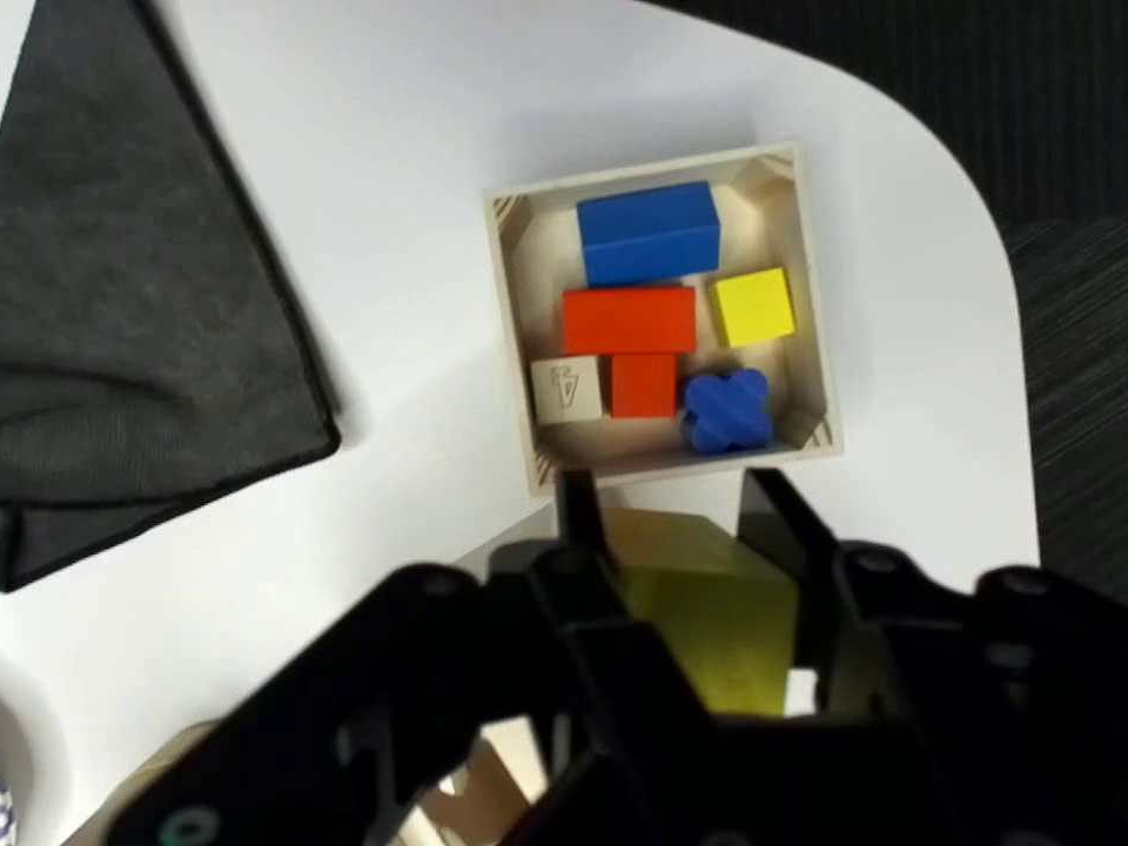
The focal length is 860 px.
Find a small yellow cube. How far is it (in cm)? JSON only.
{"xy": [756, 308], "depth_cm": 38.7}
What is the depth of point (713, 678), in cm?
13.8
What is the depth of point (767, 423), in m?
0.38
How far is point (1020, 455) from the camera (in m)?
0.41
